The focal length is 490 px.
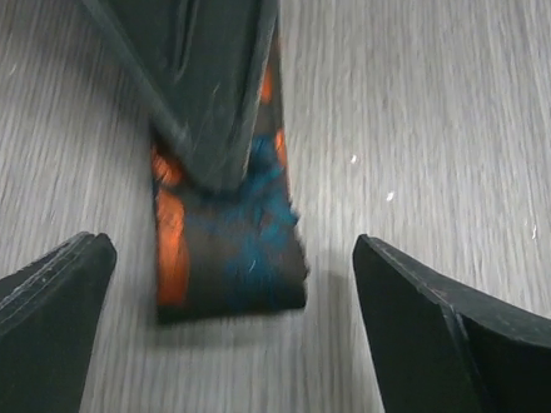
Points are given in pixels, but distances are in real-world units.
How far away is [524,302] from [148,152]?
14.0cm

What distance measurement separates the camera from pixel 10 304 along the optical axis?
0.088 meters

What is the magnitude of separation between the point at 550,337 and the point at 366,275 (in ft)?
0.213

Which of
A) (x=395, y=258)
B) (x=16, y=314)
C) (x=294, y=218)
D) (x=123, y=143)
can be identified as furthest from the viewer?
(x=123, y=143)

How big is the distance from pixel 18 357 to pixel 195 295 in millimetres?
54

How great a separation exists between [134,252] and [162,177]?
0.030 meters

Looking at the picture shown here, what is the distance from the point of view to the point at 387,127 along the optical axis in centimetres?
18.7

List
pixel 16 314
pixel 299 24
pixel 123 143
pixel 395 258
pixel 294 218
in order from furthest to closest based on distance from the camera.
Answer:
pixel 299 24, pixel 123 143, pixel 294 218, pixel 395 258, pixel 16 314

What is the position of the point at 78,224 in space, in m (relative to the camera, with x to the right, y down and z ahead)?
(-0.064, 0.006, 0.155)

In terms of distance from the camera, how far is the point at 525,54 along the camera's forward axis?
0.211 meters

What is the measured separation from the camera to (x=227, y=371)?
15.0 cm

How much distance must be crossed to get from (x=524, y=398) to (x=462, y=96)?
0.509 ft

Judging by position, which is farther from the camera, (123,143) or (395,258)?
(123,143)

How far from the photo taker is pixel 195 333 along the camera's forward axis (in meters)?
0.152

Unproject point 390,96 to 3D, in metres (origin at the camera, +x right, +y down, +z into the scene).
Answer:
(0.044, -0.042, 0.192)

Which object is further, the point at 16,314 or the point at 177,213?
the point at 177,213

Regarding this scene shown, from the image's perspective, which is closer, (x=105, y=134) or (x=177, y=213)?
(x=177, y=213)

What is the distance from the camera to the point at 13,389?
0.083m

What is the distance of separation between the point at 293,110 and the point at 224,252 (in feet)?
0.231

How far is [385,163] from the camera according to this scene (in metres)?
0.182

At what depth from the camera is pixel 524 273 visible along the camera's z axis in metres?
0.179

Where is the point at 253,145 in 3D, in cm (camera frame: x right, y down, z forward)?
(-0.7, -1.8, 14.6)

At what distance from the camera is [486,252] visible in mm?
179
